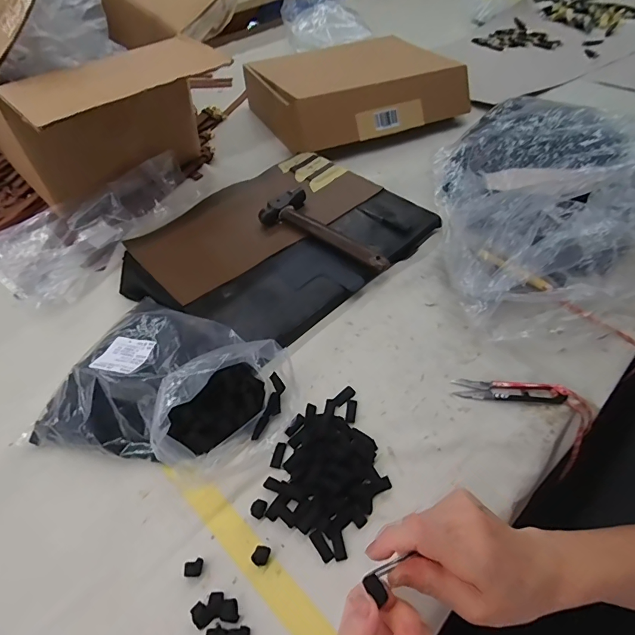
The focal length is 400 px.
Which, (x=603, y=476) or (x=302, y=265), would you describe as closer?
(x=302, y=265)

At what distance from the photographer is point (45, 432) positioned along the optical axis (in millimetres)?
370

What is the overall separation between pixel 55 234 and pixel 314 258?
376mm

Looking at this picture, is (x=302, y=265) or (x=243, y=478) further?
(x=302, y=265)

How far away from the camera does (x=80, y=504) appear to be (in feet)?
1.160

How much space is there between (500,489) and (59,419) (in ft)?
1.314

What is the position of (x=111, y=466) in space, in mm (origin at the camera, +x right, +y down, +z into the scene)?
(-191, 138, 368)

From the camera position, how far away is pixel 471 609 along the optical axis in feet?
0.776

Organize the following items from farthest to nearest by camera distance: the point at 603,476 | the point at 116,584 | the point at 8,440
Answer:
the point at 603,476 > the point at 8,440 > the point at 116,584

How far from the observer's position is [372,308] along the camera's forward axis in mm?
479

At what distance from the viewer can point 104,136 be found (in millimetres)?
555

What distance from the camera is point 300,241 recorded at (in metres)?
0.532

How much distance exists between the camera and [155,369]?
33.1 cm

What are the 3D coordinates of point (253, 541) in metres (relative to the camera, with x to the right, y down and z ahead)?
(-0.052, 0.182, 0.322)

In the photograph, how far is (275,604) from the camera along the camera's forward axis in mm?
297

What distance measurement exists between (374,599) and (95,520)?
254 mm

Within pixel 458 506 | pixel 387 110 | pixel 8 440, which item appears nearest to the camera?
pixel 458 506

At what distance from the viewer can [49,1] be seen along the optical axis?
46.0 cm

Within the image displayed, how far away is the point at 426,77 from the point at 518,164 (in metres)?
0.322

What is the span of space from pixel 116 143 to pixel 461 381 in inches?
22.49

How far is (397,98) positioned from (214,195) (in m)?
0.394

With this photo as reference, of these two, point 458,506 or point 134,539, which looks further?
point 134,539

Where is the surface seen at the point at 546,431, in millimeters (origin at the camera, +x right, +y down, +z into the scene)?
(216, 107, 373)
